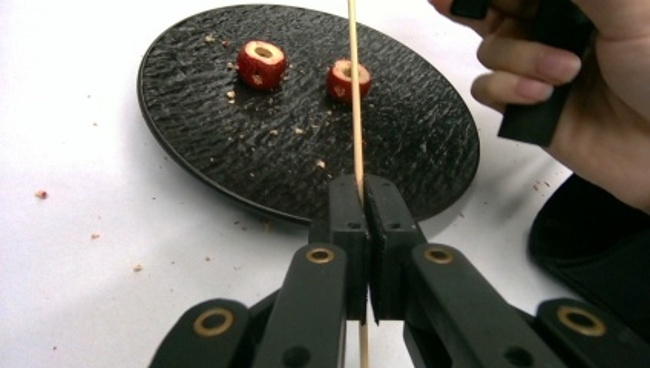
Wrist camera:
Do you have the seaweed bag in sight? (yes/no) no
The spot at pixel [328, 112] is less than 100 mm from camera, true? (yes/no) no
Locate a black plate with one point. [399, 146]
